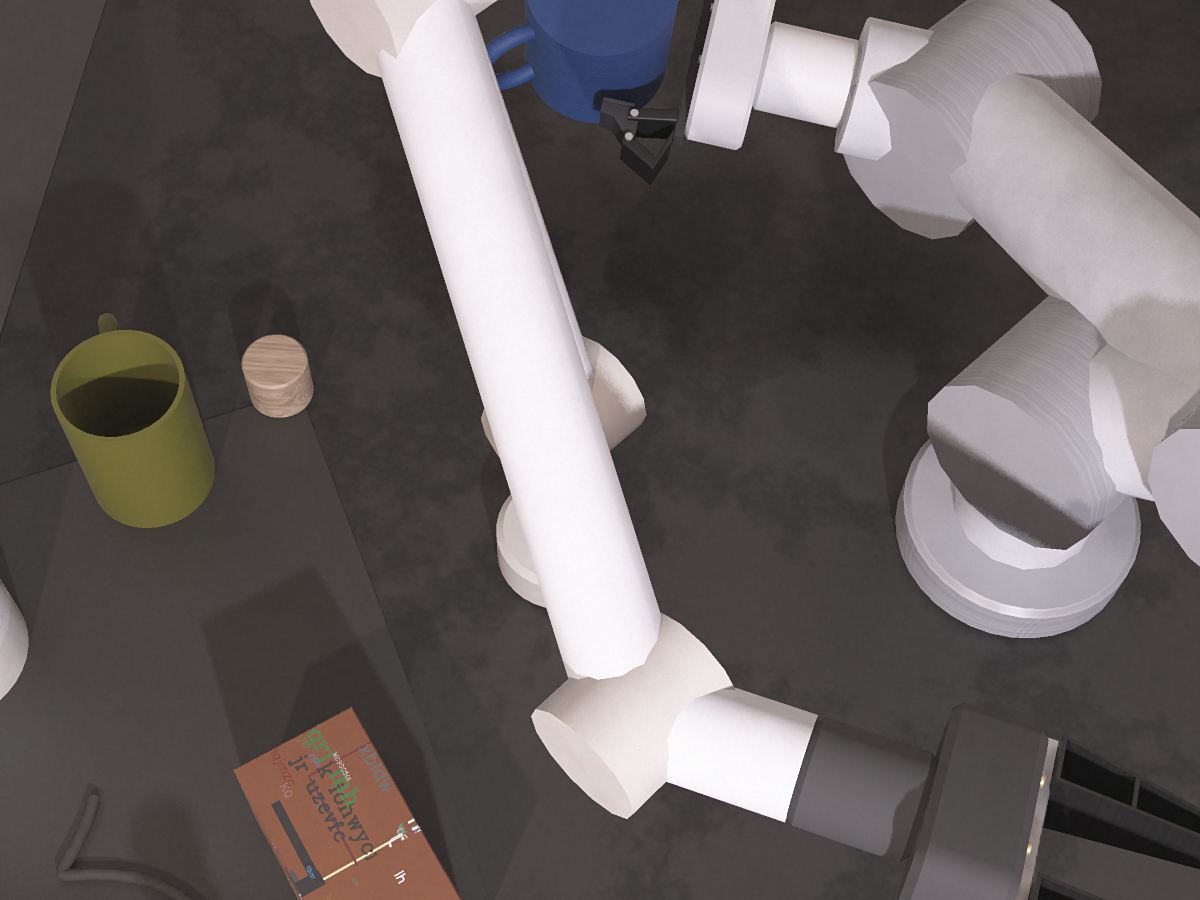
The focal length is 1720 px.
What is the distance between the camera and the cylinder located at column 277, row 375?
Approximately 40.4 in.
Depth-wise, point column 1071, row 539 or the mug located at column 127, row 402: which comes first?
Point column 1071, row 539.
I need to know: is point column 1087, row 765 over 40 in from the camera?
No.
